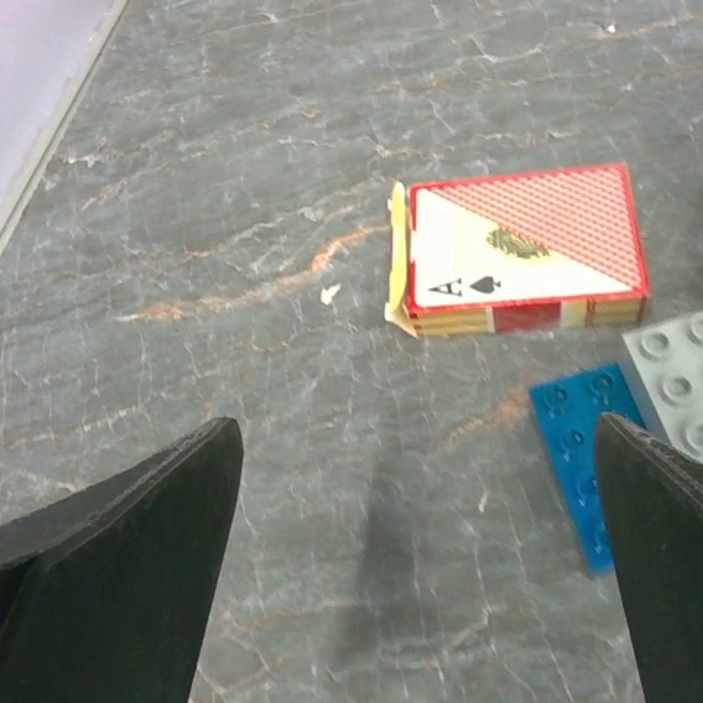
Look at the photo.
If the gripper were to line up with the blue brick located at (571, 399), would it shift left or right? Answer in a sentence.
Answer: Horizontally, the blue brick located at (571, 399) is offset from the gripper to the right.
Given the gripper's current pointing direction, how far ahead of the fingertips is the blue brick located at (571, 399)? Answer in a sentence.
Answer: For the fingertips to be even with the blue brick located at (571, 399), the arm must advance 4.2 cm.
